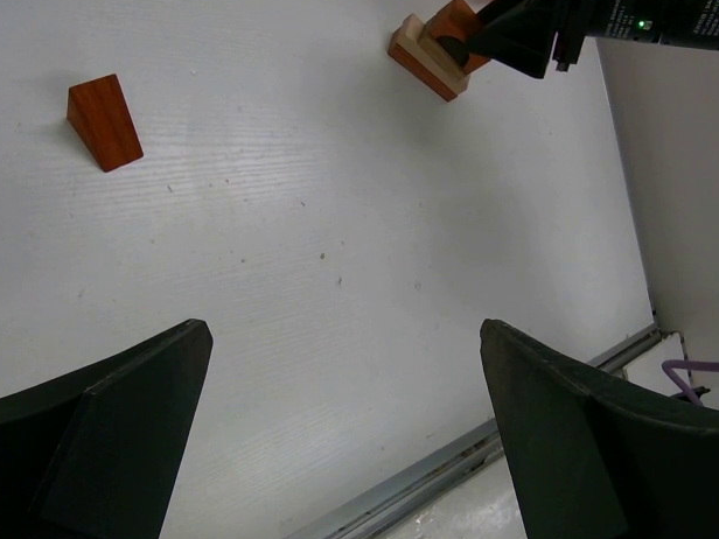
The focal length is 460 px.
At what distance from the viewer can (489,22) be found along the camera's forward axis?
16.35 inches

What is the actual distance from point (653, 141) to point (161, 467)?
0.849 m

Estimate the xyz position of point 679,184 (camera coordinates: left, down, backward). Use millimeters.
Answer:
(-504, -133, -713)

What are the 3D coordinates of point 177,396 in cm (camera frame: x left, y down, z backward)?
(5.0, 3.5, -12.5)

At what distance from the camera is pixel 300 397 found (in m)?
0.362

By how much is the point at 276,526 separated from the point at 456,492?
7.45 inches

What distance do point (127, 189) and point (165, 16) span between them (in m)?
0.136

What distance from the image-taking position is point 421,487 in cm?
42.3

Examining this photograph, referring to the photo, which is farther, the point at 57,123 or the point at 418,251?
the point at 418,251

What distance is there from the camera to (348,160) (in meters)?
0.416

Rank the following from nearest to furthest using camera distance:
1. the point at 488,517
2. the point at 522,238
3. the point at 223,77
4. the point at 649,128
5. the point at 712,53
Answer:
the point at 223,77 < the point at 488,517 < the point at 522,238 < the point at 712,53 < the point at 649,128

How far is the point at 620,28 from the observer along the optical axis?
1.139ft

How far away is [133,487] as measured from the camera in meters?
0.101

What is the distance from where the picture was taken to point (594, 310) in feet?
2.043

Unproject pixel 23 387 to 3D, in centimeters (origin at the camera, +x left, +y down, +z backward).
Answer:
(19.7, 7.0, -26.4)

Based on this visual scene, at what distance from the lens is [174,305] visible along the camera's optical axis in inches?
12.48

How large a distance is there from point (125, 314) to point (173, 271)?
0.042m

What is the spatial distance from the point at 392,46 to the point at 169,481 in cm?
44.2

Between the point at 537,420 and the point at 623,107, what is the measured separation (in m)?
0.823

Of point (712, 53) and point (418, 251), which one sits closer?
point (418, 251)

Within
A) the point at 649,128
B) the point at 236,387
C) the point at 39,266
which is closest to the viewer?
the point at 39,266

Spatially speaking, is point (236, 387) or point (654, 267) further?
point (654, 267)

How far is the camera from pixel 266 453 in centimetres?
34.1
